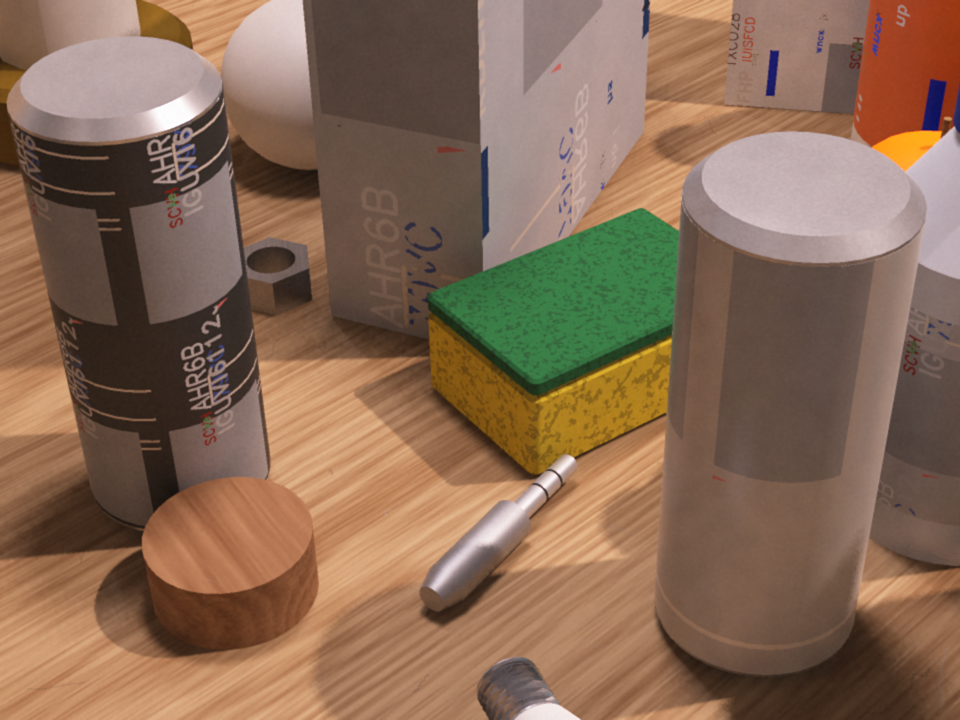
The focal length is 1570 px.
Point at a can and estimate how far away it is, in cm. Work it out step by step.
Pixel: (143, 266)
Edges: (102, 39), (200, 482)
Span in the image = √((200 - 102)² + (482 - 39)²) = 454 px
Actual span ≈ 12.3 cm
Distance from the camera = focal length × actual span / span in the image = 1570 × 12.3 / 454 = 42.5 cm
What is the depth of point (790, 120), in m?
0.64
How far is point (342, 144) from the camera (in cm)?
49.2
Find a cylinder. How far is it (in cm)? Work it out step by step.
Pixel: (231, 562)
Edges: (148, 580), (314, 546)
Span in the image = √((314 - 148)² + (580 - 546)²) = 169 px
Actual span ≈ 4.4 cm
Distance from the camera = focal length × actual span / span in the image = 1570 × 4.4 / 169 = 40.9 cm
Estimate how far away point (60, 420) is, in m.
0.49
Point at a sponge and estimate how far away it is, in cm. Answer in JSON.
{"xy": [561, 340], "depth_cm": 46.2}
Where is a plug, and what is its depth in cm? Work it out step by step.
Pixel: (490, 540)
Edges: (484, 516), (514, 546)
Span in the image = √((514 - 484)² + (546 - 516)²) = 42 px
Actual span ≈ 1.2 cm
Distance from the camera = focal length × actual span / span in the image = 1570 × 1.2 / 42 = 44.9 cm
